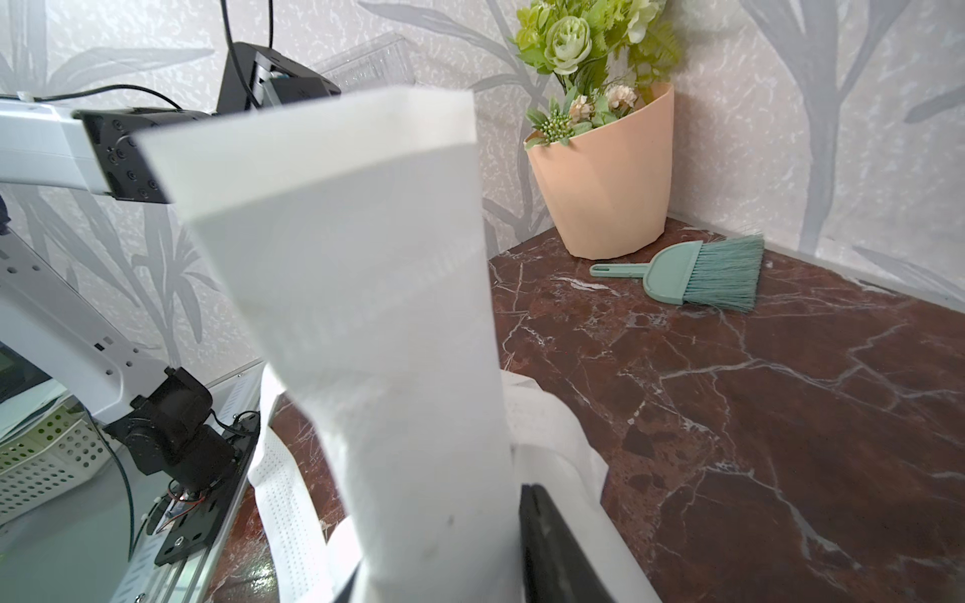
How far does the hand have to reach forward to get level with the flower pot at <604, 179> in cm?
About 39.6 centimetres along the axis.
Relative to my fingertips, how far to the side is the flower pot at <604, 179> in cm?
From here, 16.7 centimetres to the right.
